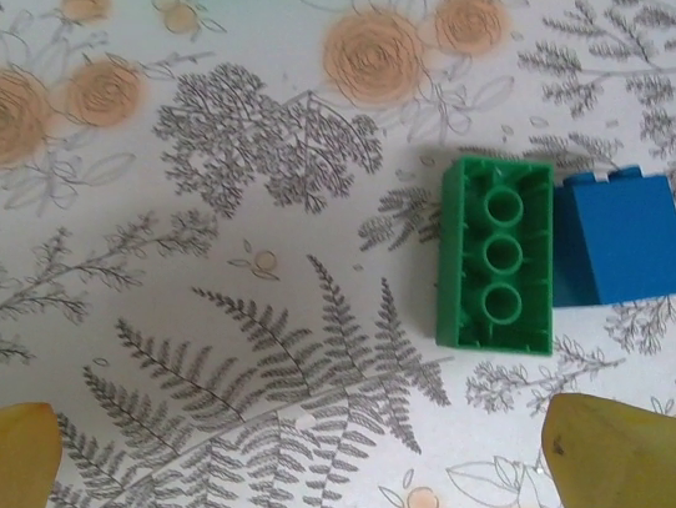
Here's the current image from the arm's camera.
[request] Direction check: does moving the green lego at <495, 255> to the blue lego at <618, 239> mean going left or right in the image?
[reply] right
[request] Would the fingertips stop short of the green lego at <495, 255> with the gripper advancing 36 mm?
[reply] Yes.
